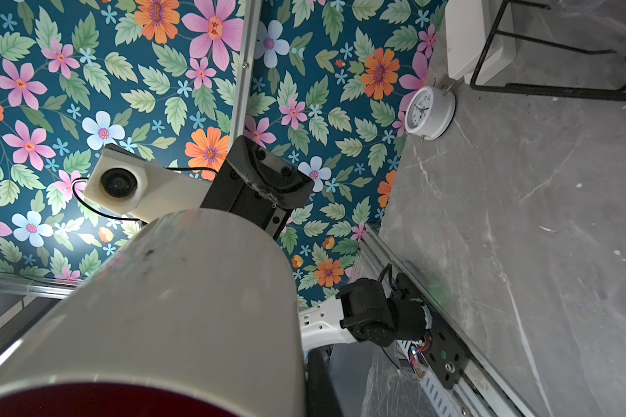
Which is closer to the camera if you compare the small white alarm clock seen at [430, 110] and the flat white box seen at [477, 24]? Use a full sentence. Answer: Between the small white alarm clock seen at [430, 110] and the flat white box seen at [477, 24], the lens is nearest to the flat white box.
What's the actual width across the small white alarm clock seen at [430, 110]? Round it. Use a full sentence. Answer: The small white alarm clock seen at [430, 110] is approximately 9 cm in width.
